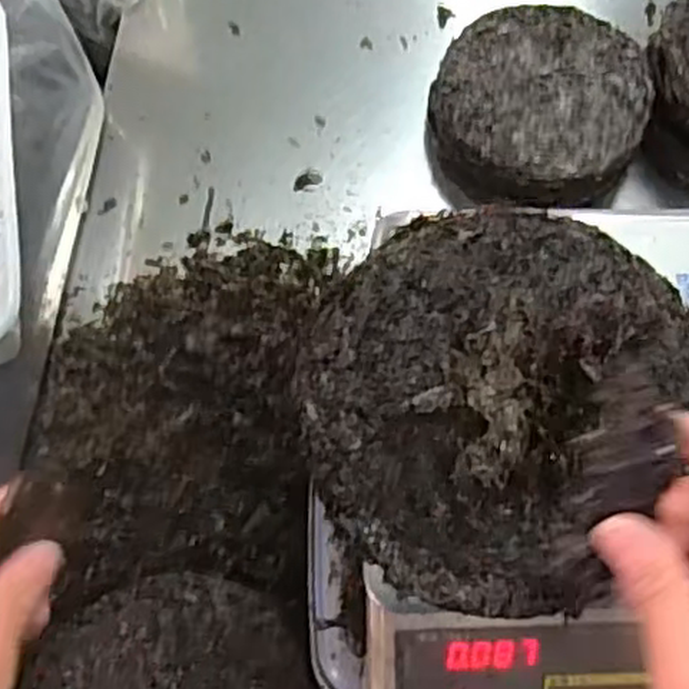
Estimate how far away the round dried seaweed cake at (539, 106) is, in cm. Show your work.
Opposite edges: (426, 103), (652, 103)
Real size ≈ 22.9 cm
Size in the image = 652 - 426 = 226 px
Focal length ≈ 830 px
Depth = focal length · real size / size in the image = 830 · 22.9 / 226 = 84.1 cm
